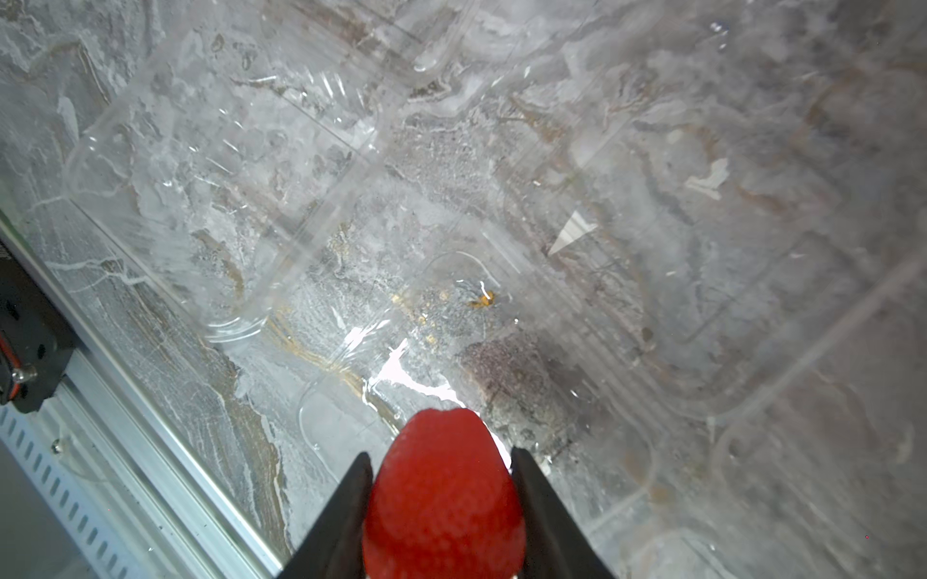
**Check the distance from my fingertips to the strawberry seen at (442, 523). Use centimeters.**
about 2.8cm

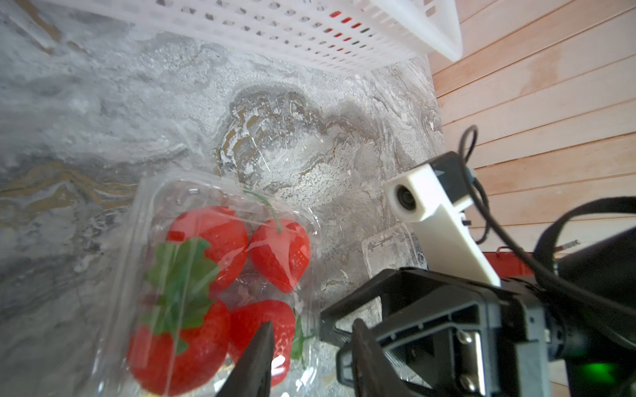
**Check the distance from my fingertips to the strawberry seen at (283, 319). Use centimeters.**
about 3.1cm

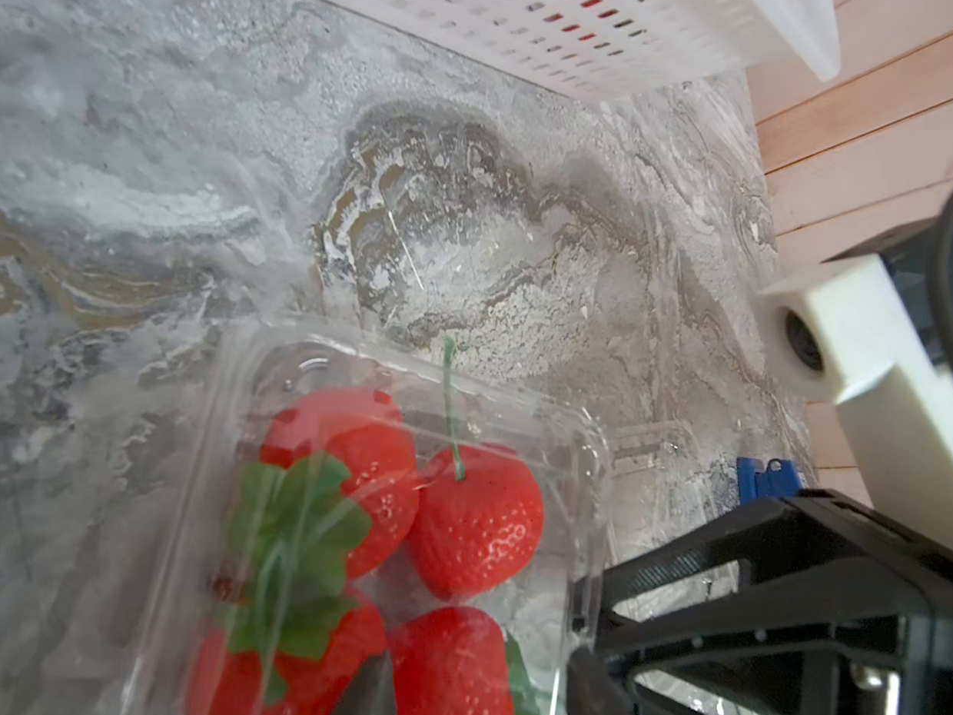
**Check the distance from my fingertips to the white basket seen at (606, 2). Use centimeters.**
about 17.8cm

